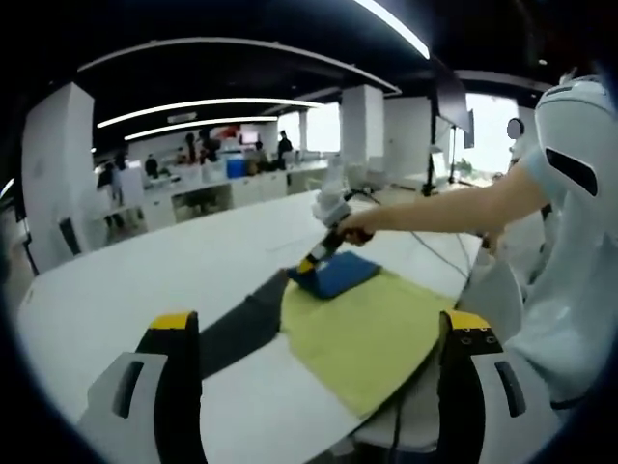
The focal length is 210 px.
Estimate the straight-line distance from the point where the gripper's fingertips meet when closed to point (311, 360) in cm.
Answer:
26.8

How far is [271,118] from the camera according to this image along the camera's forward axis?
589.3 cm

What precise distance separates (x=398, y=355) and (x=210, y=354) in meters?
0.361

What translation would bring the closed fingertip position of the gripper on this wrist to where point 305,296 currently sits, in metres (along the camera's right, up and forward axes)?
(-0.026, -0.119, 0.358)

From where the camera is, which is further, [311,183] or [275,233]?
[311,183]

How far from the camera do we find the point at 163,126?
419.5 centimetres

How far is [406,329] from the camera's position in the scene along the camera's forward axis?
36.5 cm

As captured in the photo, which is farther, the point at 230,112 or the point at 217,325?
the point at 230,112

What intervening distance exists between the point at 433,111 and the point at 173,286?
4.502ft

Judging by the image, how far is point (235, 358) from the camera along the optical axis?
30.4 centimetres

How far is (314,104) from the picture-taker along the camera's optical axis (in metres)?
5.171

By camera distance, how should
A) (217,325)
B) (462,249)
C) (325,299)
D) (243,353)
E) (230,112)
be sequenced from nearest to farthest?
(243,353)
(217,325)
(325,299)
(462,249)
(230,112)

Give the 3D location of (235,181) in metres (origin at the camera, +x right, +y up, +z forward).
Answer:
(-1.011, 0.561, 2.338)

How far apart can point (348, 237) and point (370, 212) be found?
0.225 feet

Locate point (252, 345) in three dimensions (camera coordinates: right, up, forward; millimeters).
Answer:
(-127, -232, 338)

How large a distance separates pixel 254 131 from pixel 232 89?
1.562 m

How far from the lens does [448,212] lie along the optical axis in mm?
298

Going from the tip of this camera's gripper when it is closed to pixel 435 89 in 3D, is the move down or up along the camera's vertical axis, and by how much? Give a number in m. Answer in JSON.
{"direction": "up", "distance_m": 0.662}

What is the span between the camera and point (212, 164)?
7.290 feet

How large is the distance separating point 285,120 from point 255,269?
6359 millimetres

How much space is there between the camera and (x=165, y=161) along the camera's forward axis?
4551 mm

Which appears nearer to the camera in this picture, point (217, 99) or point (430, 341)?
point (430, 341)

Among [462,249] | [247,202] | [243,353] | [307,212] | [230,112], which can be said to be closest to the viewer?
[243,353]

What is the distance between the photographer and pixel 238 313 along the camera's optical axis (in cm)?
41.8

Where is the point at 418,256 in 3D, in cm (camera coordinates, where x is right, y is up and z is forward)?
(34.6, -10.1, 63.5)

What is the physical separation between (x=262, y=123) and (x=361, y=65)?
12.162 ft

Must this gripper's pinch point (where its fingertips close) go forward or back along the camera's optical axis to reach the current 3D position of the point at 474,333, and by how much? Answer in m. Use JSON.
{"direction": "back", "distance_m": 0.057}
